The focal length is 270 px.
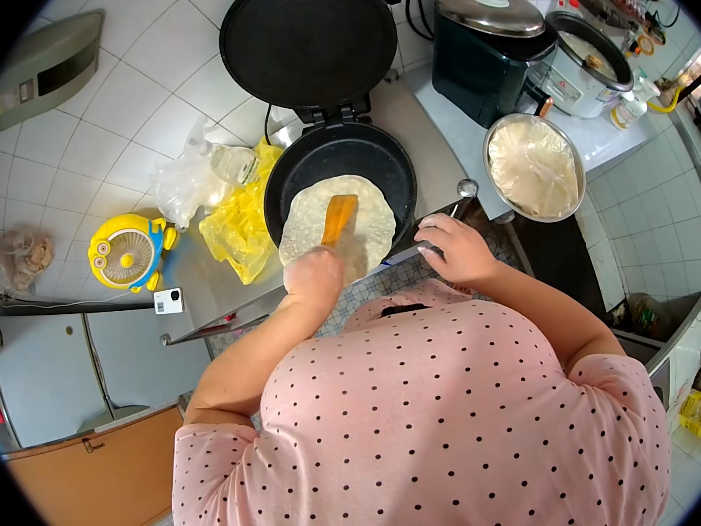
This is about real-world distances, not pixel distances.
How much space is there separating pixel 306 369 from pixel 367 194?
13.95 inches

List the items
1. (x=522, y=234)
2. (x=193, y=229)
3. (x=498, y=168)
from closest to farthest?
(x=498, y=168) < (x=193, y=229) < (x=522, y=234)

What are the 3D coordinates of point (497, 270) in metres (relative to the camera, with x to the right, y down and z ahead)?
(0.200, 0.011, 0.330)

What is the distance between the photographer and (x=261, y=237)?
568mm

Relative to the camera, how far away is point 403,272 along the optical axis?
4.362ft

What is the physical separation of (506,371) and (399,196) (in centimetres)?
38.2

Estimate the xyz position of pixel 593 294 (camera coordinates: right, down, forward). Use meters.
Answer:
(1.217, 0.158, 0.940)

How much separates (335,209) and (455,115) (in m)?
0.398

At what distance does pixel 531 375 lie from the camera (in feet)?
0.547

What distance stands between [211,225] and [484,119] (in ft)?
2.247

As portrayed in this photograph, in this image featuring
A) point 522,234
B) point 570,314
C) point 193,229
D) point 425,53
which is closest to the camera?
point 570,314

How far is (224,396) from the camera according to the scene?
0.282 meters

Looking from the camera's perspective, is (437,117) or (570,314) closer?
(570,314)

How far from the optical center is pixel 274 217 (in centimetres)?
53.0

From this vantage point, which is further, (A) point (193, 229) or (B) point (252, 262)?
(A) point (193, 229)

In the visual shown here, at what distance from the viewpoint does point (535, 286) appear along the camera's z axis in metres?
0.301

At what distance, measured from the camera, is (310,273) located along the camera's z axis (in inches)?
13.40

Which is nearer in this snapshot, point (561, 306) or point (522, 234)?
point (561, 306)

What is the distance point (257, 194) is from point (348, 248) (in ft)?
0.833

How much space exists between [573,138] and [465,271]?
22.45 inches

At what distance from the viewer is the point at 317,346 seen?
267 mm

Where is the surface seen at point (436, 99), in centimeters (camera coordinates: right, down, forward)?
(21.1, -41.3, 56.6)

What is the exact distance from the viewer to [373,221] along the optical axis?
1.633 feet
